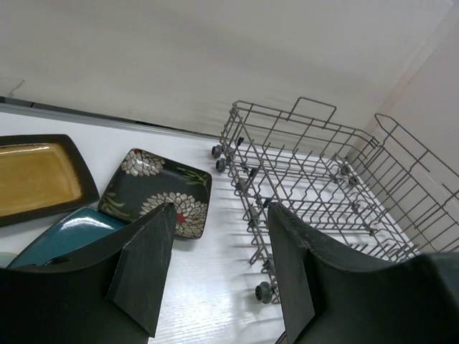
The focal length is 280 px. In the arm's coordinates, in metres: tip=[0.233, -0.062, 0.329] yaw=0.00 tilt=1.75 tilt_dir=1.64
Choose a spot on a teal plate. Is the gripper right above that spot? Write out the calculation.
Teal plate: pixel (87, 225)
Going straight down, the gripper lands: below the image
Offset right in the image ≈ -0.119 m
Offset up in the image ≈ 0.184 m
Image right, in the arm's axes = (cos(yaw), sin(yaw)) = (cos(0.00), sin(0.00)) = (1.000, 0.000)
Image up, in the arm's axes = (-sin(yaw), cos(yaw)) = (0.000, 1.000)
Move = offset right * image right + offset up * image up = -0.119 * (1.000, 0.000) + 0.184 * (0.000, 1.000) = (-0.119, 0.184) m
New position = tip + move = (0.233, -0.062) + (-0.119, 0.184) = (0.114, 0.122) m
Distance to move = sqrt((-0.119)^2 + 0.184^2) = 0.219 m
Lined up (within 0.02 m)? 0.219 >= 0.02, so no
